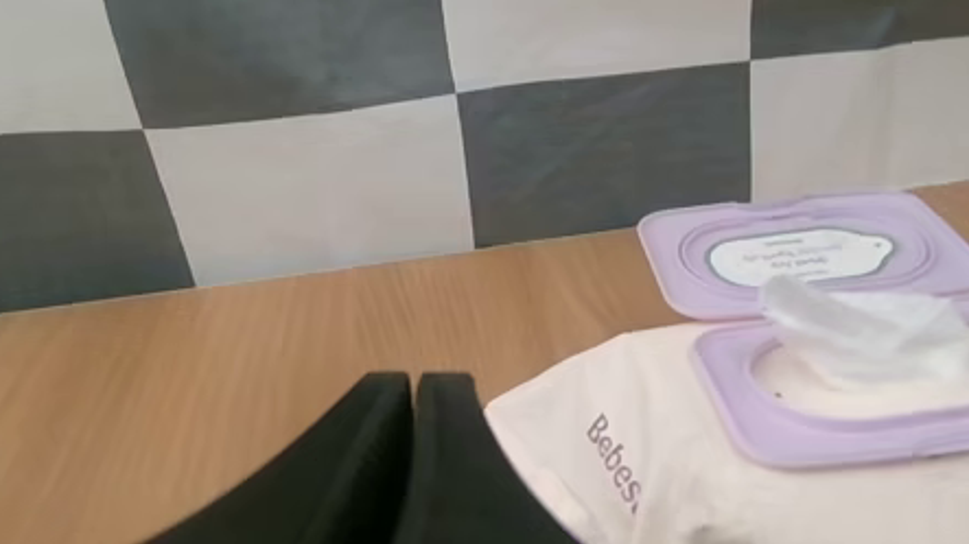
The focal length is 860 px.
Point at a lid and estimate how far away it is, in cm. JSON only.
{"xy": [869, 241], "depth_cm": 30.9}
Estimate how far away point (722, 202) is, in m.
0.47
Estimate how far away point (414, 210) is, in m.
0.45
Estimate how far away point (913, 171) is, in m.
0.48
